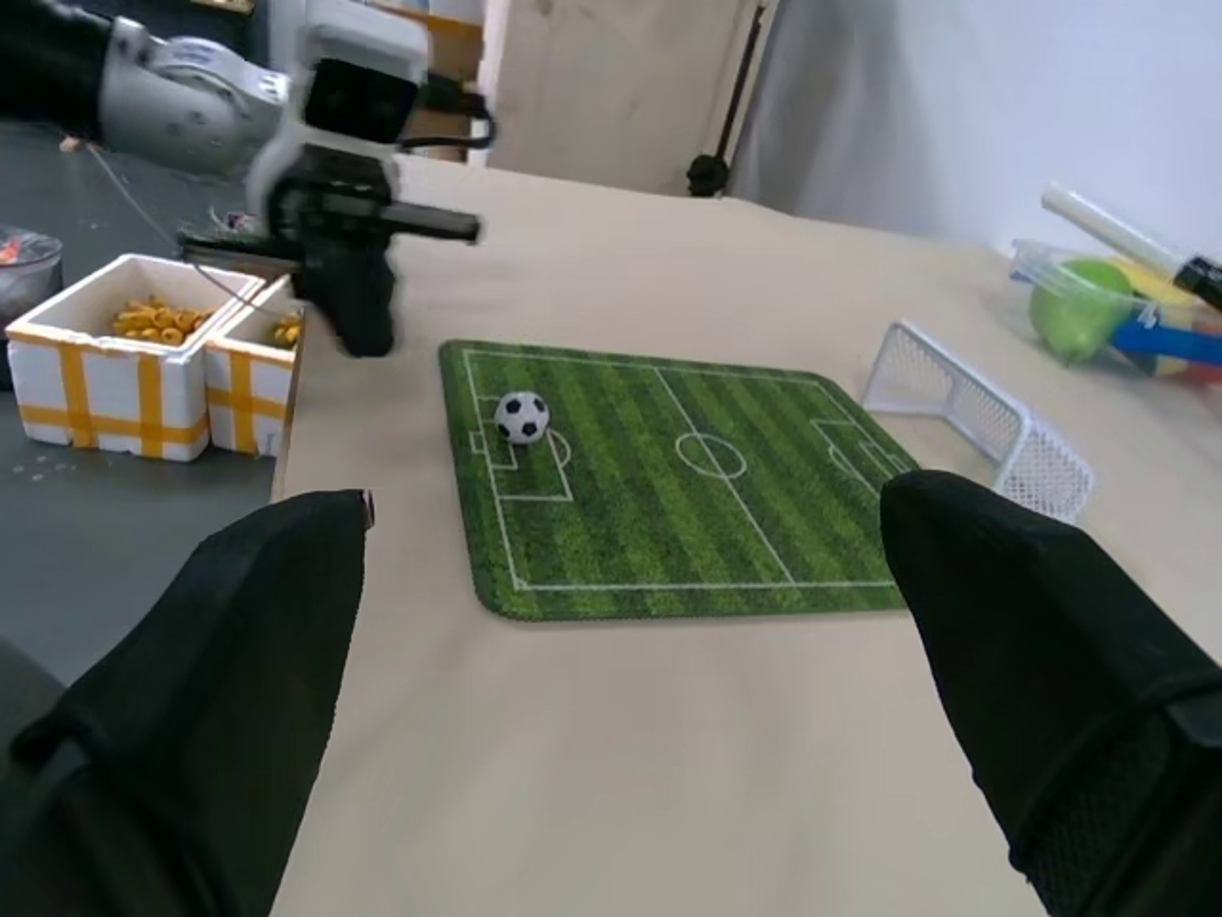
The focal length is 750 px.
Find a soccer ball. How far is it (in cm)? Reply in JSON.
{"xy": [520, 415], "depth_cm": 30.9}
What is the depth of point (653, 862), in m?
0.175
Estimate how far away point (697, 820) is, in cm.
18.7
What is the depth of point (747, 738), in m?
0.212
